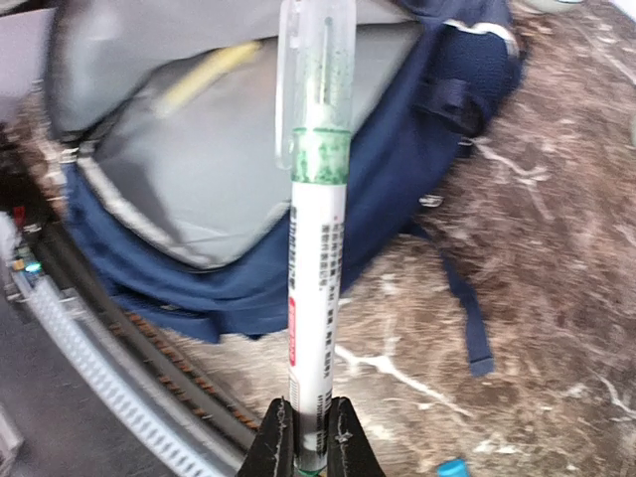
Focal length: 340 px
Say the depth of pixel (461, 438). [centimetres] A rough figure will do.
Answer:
approx. 26 cm
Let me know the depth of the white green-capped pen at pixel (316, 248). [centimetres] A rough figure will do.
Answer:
approx. 7 cm
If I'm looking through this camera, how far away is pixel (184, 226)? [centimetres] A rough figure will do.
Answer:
approx. 21 cm
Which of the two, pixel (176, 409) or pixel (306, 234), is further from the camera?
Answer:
pixel (176, 409)
